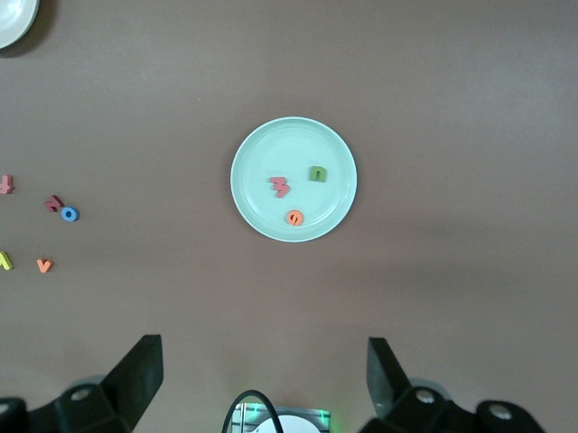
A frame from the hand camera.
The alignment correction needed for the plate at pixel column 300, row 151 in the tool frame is 2.9 cm to the right and 12.0 cm up.
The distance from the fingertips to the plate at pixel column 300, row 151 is 42.7 cm.
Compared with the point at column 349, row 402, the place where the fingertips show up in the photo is higher.
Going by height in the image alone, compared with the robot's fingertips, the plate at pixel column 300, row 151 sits higher.
